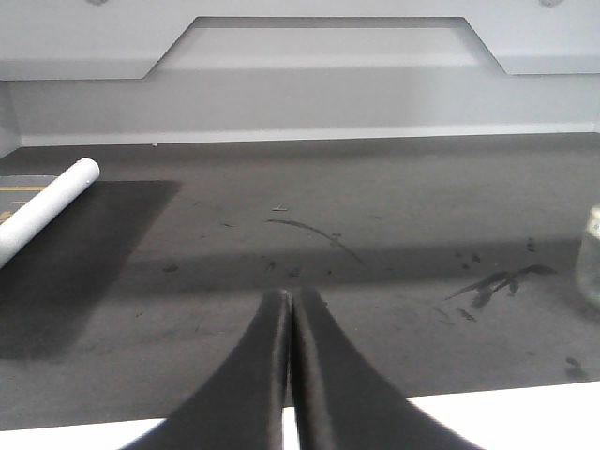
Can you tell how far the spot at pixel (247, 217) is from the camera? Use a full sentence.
The estimated depth of the spot at pixel (247, 217) from the camera is 0.607 metres.
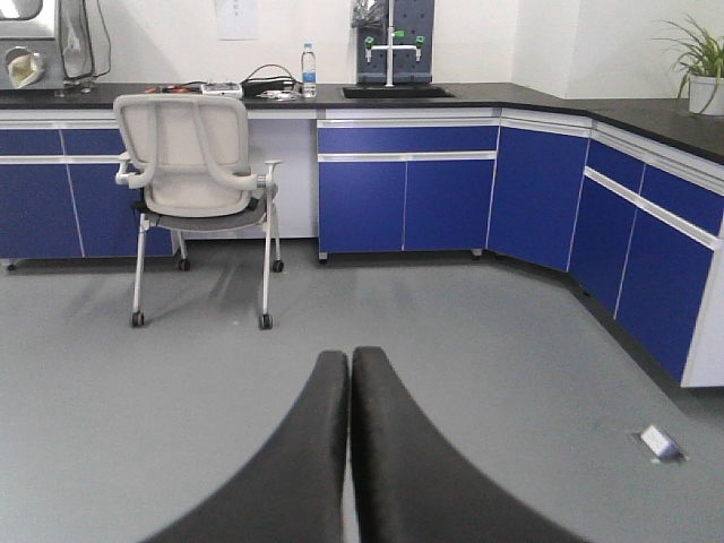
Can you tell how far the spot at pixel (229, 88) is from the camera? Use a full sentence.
The estimated depth of the spot at pixel (229, 88) from the camera is 2.323 metres.
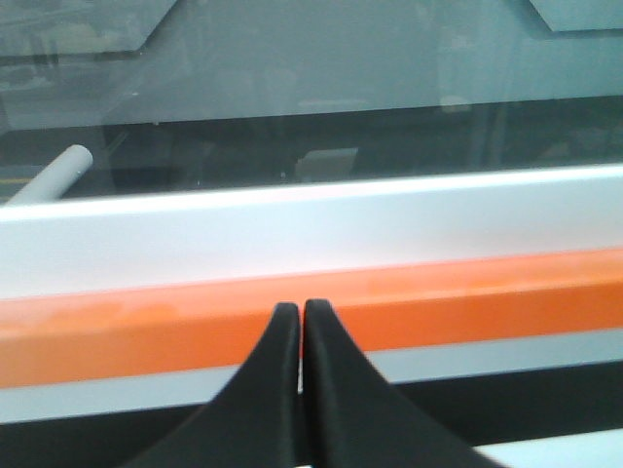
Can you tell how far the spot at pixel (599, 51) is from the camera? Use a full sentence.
The estimated depth of the spot at pixel (599, 51) from the camera is 0.934 metres.
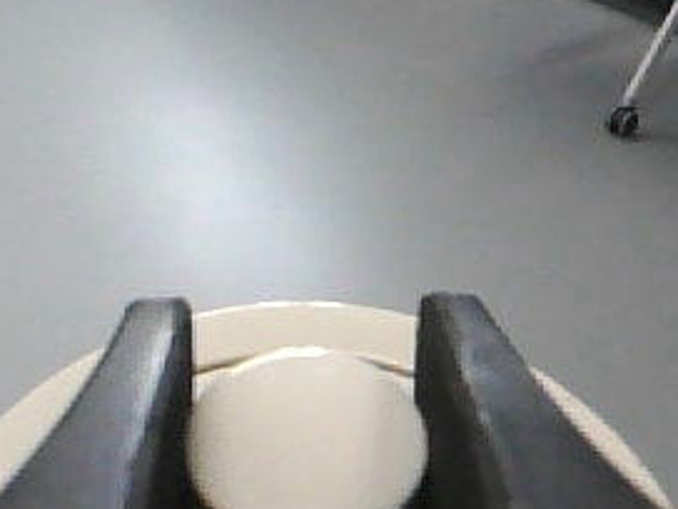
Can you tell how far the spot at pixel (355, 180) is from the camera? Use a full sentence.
The estimated depth of the spot at pixel (355, 180) from the camera is 2.154 metres.
